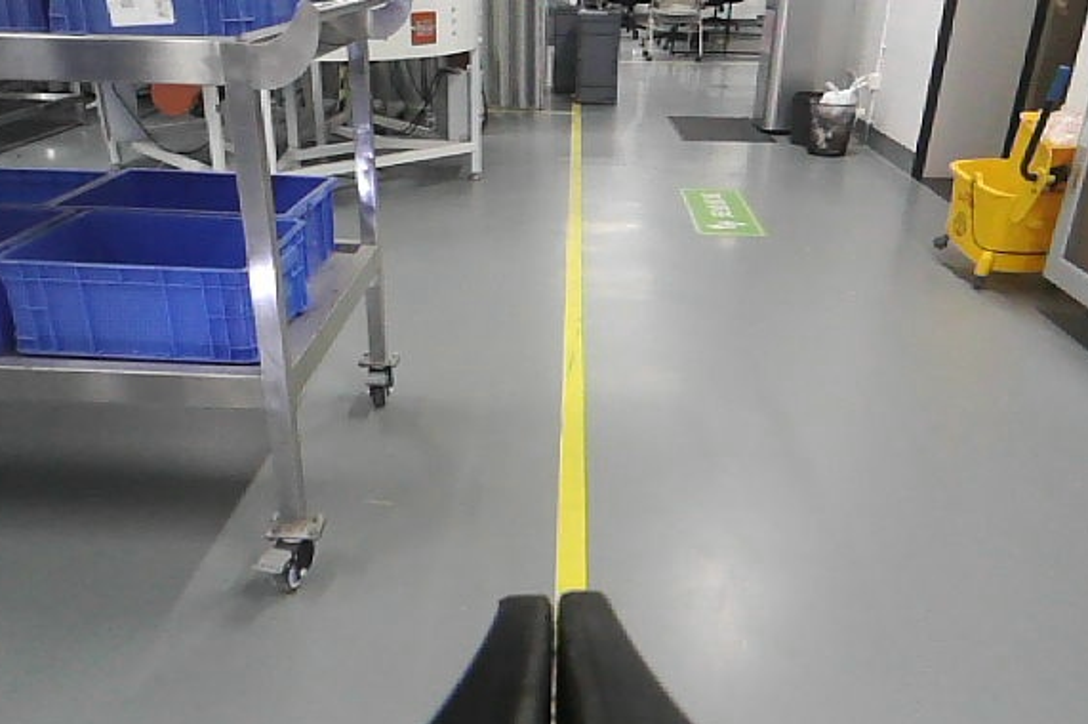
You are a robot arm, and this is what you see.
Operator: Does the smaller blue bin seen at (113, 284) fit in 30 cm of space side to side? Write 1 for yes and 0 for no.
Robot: 0
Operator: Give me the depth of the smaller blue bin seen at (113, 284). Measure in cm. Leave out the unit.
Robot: 151.7
